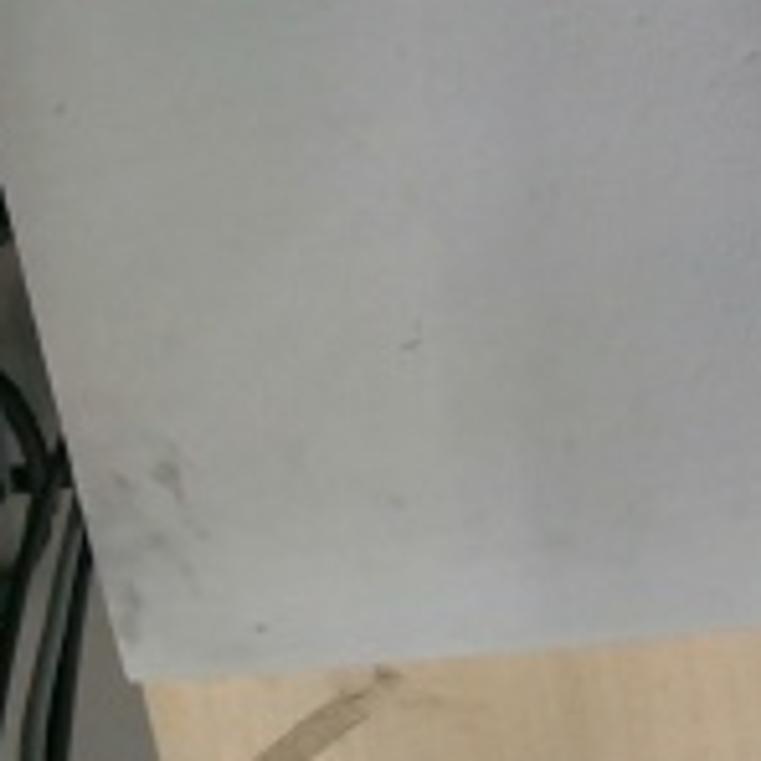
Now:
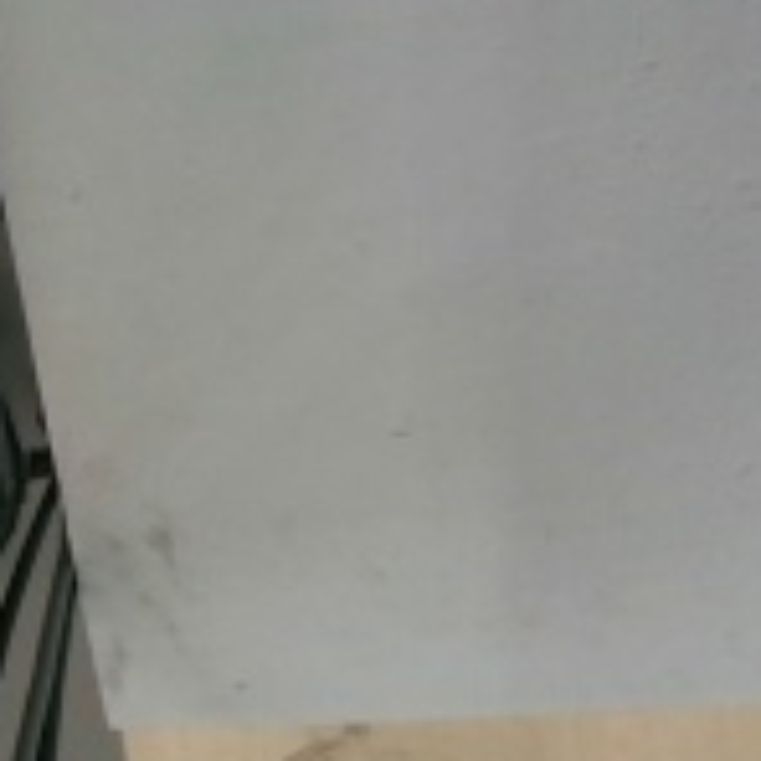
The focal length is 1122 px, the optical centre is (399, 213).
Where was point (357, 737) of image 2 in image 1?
[387, 685]
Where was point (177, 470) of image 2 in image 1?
[181, 398]
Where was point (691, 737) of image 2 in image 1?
[738, 668]
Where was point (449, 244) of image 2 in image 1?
[448, 139]
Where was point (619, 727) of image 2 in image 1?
[661, 660]
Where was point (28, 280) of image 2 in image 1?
[17, 203]
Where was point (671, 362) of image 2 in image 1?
[687, 254]
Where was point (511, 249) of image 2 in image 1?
[512, 141]
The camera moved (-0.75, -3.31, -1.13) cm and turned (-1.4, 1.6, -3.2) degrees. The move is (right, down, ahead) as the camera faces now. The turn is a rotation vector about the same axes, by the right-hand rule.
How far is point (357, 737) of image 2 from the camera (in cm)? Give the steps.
Same point in image 1: (387, 685)
Lens distortion: small
Without the rotation = (387, 685) rotated by (1.4, -1.6, 3.2) degrees = (331, 651)
Shift in y = 651 - 737 = -86 px
Pixels from centre = 651 - 213 = 438 px
Depth = (focal length * move down - pixels from centre * move ahead) / shift = (1122 * (-3.31) - 438 * (-1.13)) / (-86) = (-3713.82 - (-494.94)) / (-86) = -3218.88 / (-86) = 37.4 cm
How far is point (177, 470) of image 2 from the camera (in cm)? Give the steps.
Same point in image 1: (181, 398)
Lens distortion: small
Without the rotation = (181, 398) rotated by (1.4, -1.6, 3.2) degrees = (140, 358)
Shift in y = 358 - 470 = -112 px
Pixels from centre = 358 - 213 = 145 px
Depth = (focal length * move down - pixels from centre * move ahead) / shift = (1122 * (-3.31) - 145 * (-1.13)) / (-112) = (-3713.82 - (-163.85)) / (-112) = -3549.97 / (-112) = 31.7 cm
